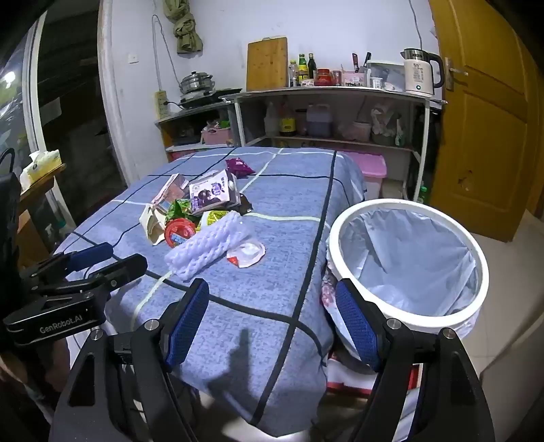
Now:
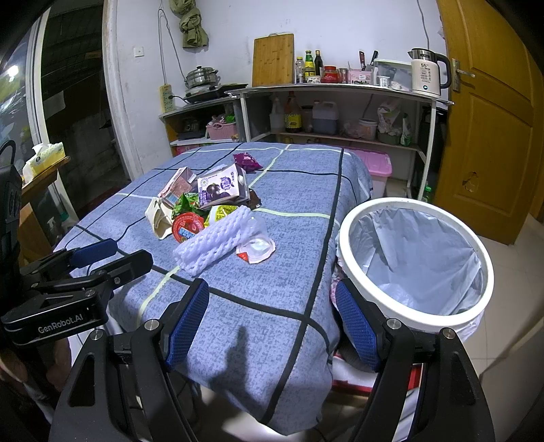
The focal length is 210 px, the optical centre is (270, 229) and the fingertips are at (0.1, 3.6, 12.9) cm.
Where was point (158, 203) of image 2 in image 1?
[151, 210]
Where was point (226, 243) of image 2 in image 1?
[216, 248]
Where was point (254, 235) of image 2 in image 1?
[244, 240]
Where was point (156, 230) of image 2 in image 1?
[150, 236]
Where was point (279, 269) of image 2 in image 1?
[268, 272]
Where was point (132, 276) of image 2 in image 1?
[127, 280]
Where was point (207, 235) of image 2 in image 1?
[198, 240]
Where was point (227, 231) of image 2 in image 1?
[217, 236]
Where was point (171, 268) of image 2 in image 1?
[164, 273]
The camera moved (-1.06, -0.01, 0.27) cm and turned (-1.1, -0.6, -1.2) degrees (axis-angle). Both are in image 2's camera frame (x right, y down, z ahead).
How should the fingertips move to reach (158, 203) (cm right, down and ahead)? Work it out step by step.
Same point in image 1: (151, 210)
Lens distortion: too large to triangulate
Depth ≈ 29.9 cm
Right of the camera ≈ -17.9 cm
Down from the camera ≈ -4.0 cm
From the fingertips = (right, down, depth) - fingertips = (-17.9, -4.0, 29.9) - (0.1, 3.6, 12.9) = (-18.0, -7.6, 17.0) cm
If I closed now, would that point be between the fingertips? no
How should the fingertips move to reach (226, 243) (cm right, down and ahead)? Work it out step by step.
Same point in image 1: (216, 248)
Lens distortion: small
Without the rotation = (216, 248) rotated by (1.1, 0.6, 1.2) degrees = (218, 243)
Disparity in x = 218 - 226 = -8 px, too small to triangulate
Depth ≈ 24.2 cm
Right of the camera = (x - centre x) · depth / focal length = (226 - 270) · 24.2 / 210 = -5.1 cm
Down from the camera = (y - centre y) · depth / focal length = (243 - 229) · 24.2 / 210 = 1.6 cm
From the fingertips = (right, down, depth) - fingertips = (-5.1, 1.6, 24.2) - (0.1, 3.6, 12.9) = (-5.2, -2.0, 11.3) cm
If I closed now, would that point be between the fingertips? no
